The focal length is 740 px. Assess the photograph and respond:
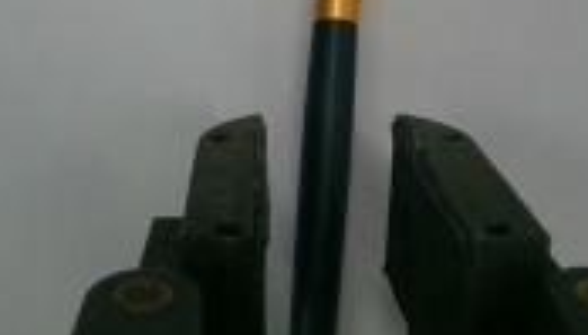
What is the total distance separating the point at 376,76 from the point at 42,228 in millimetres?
60

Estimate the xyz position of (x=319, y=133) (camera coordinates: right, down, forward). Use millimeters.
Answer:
(4, -5, 117)

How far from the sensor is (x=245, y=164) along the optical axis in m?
0.086

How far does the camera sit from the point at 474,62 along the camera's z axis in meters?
0.123

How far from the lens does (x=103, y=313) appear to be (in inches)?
2.62

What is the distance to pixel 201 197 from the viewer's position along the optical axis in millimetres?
79

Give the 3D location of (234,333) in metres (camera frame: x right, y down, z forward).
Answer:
(-0.006, 0.017, 0.076)

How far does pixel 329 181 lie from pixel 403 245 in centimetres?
2.6

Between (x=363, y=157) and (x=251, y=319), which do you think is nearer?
(x=251, y=319)

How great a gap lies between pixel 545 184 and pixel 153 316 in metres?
0.077

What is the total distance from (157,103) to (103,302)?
0.059 metres

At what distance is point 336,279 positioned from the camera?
11.6 centimetres

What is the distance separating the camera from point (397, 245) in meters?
0.096

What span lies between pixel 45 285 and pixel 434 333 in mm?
66

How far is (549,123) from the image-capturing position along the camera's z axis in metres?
0.122

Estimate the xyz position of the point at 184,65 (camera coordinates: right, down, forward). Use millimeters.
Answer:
(-19, -17, 122)

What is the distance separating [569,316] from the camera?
6.7cm

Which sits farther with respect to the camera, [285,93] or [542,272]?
[285,93]

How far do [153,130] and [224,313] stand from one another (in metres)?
0.053

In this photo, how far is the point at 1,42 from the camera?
0.122 meters

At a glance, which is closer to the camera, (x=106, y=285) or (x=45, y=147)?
(x=106, y=285)
